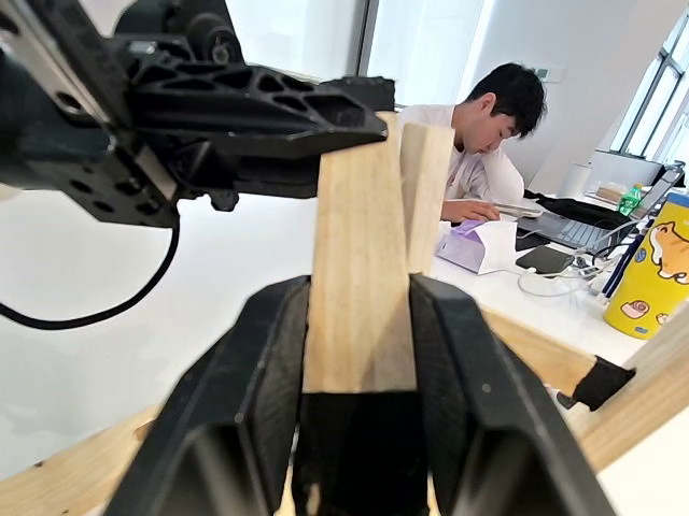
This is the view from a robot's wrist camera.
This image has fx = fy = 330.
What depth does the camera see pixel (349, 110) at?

0.110 m

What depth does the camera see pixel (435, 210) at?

0.186 m

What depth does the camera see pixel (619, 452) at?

0.152 m

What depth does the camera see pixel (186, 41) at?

0.131 m

